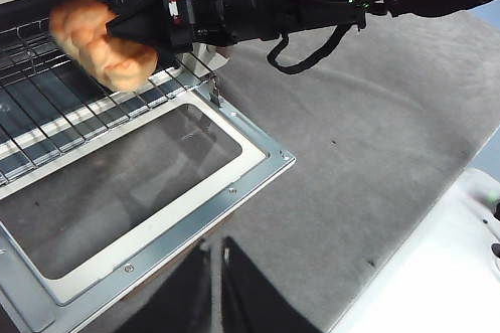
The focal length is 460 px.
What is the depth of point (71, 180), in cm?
44.5
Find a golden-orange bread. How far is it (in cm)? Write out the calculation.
Location: (121, 63)
Edges: (60, 5), (143, 83)
Span in the image = √((143 − 60)² + (83 − 5)²) = 114 px
Actual span ≈ 10.0 cm
Distance from the camera = focal length × actual span ÷ span in the image = 460 × 10.0 ÷ 114 = 40.4 cm
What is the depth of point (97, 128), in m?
0.46
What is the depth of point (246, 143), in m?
0.47
